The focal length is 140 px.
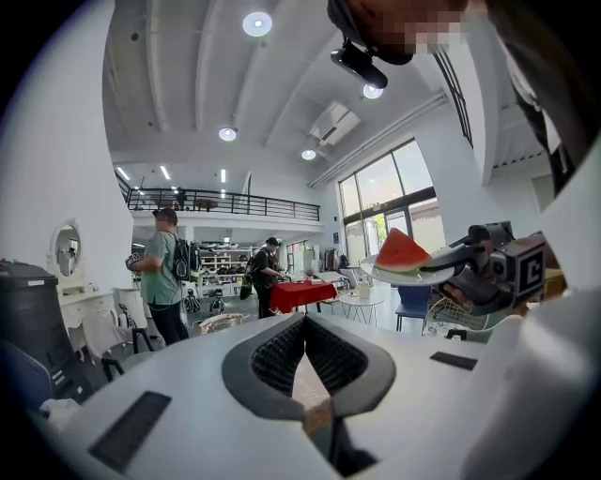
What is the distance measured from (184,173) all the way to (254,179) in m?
3.624

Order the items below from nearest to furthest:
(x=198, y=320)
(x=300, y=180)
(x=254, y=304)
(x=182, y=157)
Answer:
(x=198, y=320)
(x=254, y=304)
(x=182, y=157)
(x=300, y=180)

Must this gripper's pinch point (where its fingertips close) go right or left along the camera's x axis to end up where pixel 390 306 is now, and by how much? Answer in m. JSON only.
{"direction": "right", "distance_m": 1.962}

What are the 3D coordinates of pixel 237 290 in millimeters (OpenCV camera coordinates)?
(-2596, 1800, 5066)

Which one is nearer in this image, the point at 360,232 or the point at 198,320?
the point at 198,320

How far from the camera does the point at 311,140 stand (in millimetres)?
5189

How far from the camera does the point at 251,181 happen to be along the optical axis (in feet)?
18.213

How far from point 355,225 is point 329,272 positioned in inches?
82.96

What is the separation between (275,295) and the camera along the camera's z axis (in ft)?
6.591

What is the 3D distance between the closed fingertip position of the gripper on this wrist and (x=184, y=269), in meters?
1.501

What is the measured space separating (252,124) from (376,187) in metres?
5.269

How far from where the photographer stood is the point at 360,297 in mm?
1480

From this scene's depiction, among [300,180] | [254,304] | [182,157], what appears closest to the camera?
[254,304]

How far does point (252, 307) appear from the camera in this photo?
321.7 centimetres

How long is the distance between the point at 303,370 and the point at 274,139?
6.924 metres

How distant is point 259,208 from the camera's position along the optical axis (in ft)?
18.171

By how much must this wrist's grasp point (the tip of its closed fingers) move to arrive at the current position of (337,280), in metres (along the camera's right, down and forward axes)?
(1.062, 1.159, 4.385)

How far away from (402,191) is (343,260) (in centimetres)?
308.5

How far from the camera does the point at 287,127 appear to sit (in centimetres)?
464.0

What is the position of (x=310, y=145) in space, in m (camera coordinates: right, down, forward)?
(0.250, -4.259, 5.488)

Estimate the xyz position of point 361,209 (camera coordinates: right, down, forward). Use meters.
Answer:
(2.146, -1.300, 5.151)

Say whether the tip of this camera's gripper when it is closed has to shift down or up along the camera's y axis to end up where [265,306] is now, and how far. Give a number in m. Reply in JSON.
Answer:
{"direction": "down", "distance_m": 1.018}

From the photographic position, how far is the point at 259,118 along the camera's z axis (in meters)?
4.201

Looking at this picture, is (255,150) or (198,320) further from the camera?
(255,150)

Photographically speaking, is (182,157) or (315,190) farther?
(315,190)

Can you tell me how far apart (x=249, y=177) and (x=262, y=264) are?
5.153 metres

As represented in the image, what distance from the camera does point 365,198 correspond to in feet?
16.355
